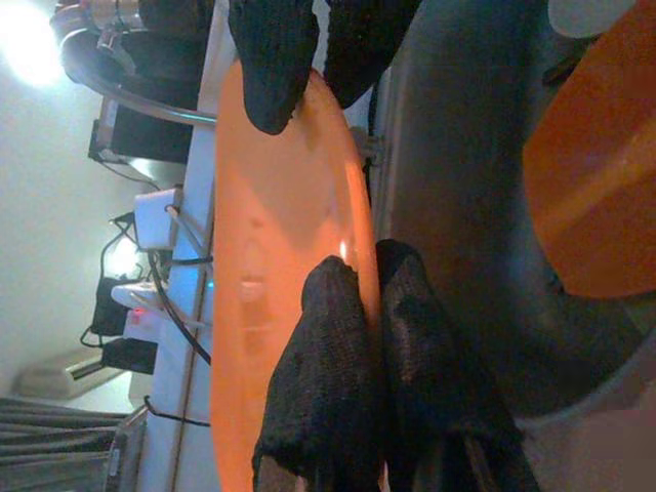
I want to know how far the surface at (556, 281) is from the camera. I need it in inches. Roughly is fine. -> 16in
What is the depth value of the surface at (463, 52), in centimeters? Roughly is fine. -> 47cm
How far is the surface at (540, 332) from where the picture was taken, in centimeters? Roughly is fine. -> 39cm
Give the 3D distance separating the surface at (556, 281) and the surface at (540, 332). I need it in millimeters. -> 59mm
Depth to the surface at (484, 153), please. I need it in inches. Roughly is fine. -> 18in
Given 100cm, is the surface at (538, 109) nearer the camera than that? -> Yes
